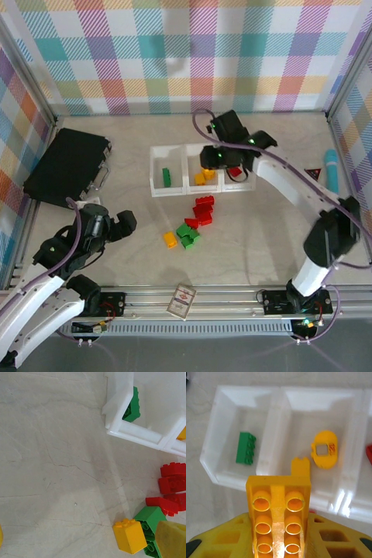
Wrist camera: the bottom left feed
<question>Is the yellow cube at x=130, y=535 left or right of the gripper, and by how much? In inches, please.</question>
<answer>Right: 3.1 inches.</answer>
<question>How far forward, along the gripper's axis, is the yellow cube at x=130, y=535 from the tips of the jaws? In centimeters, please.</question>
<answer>Roughly 10.0 centimeters.</answer>
